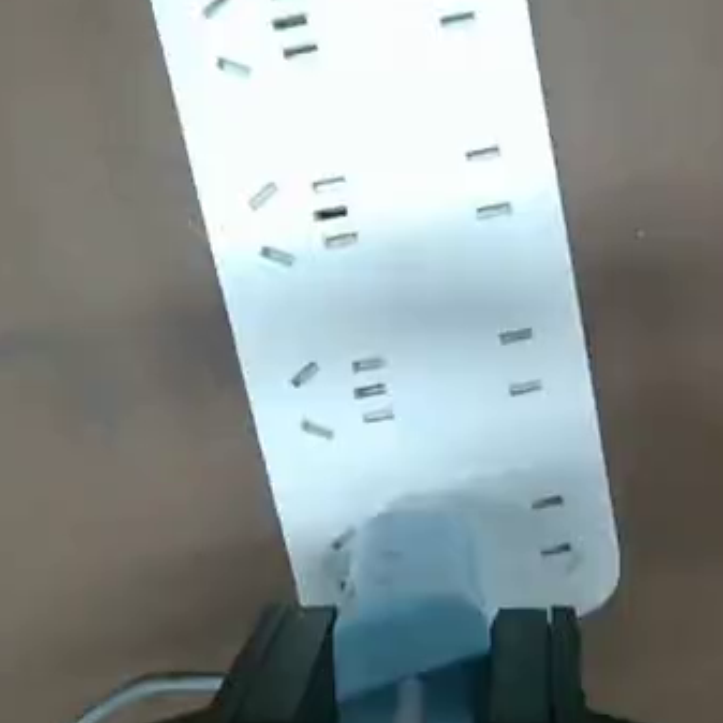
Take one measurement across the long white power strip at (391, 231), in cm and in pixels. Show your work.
Actual span ≈ 7.9 cm
Opposite edges: (215, 261), (558, 203)
Span in the image = √((558 − 215)² + (261 − 203)²) = 348 px
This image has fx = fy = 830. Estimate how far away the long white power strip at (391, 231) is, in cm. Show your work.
Distance = focal length × actual span / span in the image = 830 × 7.9 / 348 = 18.8 cm
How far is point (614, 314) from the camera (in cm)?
21.7
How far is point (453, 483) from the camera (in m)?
0.20
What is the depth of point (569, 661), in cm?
12.3
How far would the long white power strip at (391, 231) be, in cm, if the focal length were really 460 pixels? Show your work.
Distance = focal length × actual span / span in the image = 460 × 7.9 / 348 = 10.4 cm
